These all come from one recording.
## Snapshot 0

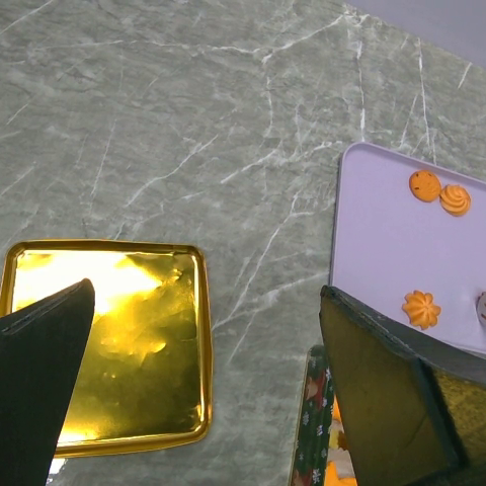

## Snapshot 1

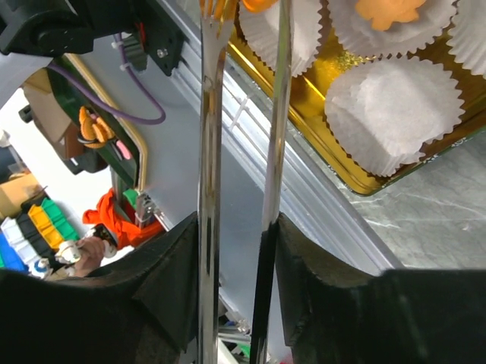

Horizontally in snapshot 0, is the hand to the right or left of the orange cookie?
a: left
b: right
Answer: a
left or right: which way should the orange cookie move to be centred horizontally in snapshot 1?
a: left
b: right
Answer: a
